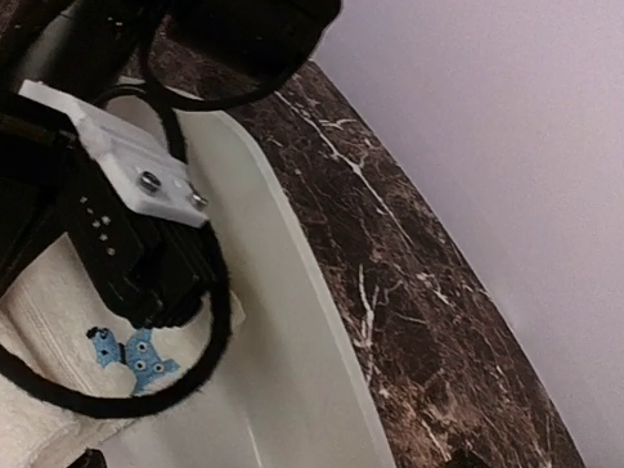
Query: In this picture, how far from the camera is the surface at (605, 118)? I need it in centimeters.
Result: 38.3 centimeters
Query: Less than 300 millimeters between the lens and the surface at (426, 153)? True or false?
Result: false
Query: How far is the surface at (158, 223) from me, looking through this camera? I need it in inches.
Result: 4.5 inches
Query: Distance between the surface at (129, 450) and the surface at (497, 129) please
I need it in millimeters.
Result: 474 millimeters
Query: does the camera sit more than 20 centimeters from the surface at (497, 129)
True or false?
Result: true
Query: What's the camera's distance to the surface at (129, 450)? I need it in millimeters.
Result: 190 millimeters
